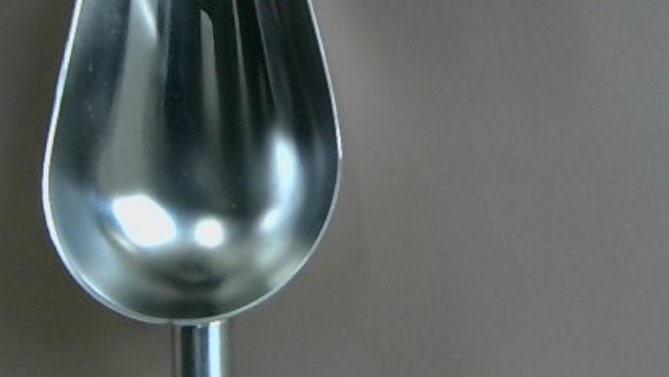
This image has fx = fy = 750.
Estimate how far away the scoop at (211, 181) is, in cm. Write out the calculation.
True size ≈ 9.6 cm
Endpoints: (45, 153), (333, 203)
Size in the image = √((333 − 45)² + (203 − 153)²) = 292 px
Distance from the camera = focal length × true size ÷ size in the image = 750 × 9.6 ÷ 292 = 24.7 cm
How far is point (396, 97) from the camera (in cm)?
26.8
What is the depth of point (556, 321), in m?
0.259
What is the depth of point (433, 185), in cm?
26.6
